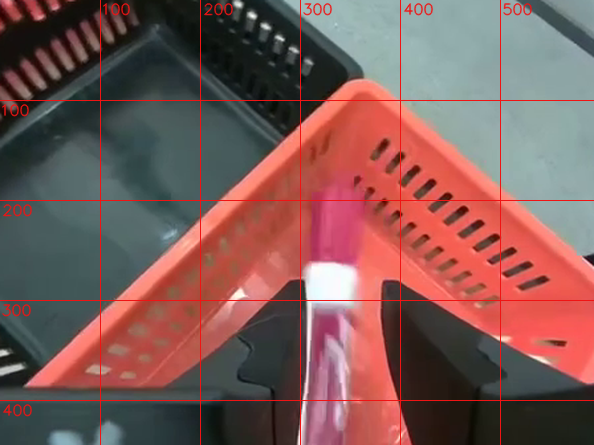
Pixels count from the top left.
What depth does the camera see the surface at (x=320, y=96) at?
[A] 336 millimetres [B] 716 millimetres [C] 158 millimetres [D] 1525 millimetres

C

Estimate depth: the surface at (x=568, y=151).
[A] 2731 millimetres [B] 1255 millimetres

B

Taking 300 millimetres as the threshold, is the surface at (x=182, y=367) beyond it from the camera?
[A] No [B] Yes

A

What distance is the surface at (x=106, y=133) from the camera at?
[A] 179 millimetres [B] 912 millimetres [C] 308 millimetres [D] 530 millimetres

A

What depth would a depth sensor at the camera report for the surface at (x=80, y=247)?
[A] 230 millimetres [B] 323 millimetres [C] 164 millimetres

C

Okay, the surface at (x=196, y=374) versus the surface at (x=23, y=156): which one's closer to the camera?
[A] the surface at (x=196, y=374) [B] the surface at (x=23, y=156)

A

